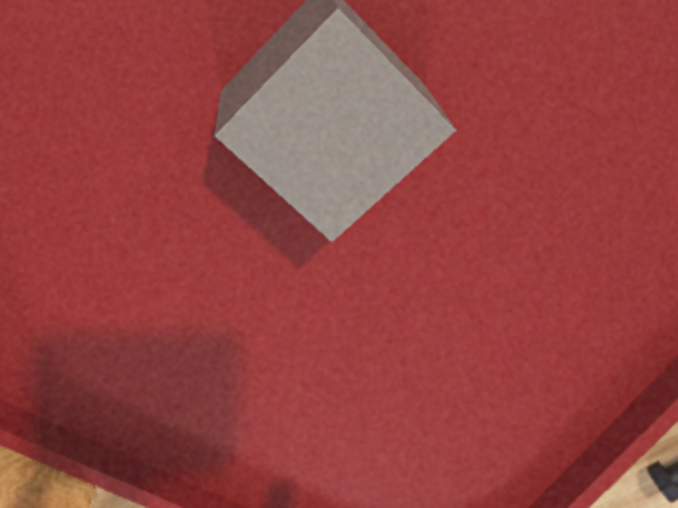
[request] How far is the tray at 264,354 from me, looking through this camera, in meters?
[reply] 0.268m
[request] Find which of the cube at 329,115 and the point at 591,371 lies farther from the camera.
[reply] the point at 591,371
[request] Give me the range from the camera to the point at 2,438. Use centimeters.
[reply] 25.7cm
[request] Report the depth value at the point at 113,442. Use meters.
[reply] 0.278m
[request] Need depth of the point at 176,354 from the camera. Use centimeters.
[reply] 26.5cm
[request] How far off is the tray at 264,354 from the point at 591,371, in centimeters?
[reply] 10.7cm
